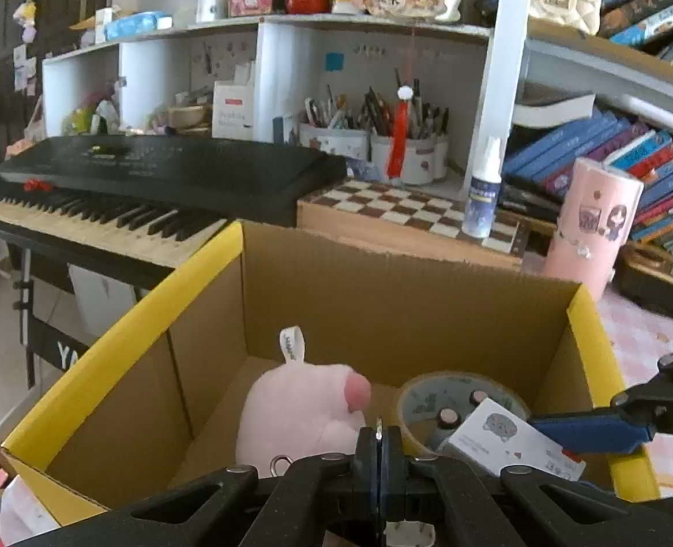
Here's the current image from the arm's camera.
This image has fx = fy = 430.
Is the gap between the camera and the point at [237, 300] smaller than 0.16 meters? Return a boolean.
false
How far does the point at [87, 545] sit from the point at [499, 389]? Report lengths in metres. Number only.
0.259
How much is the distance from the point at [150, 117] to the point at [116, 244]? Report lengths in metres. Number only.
0.588
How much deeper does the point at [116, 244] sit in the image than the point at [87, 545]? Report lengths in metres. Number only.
0.454
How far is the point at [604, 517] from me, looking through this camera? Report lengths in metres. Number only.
0.060
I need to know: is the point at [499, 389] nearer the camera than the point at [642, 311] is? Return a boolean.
true
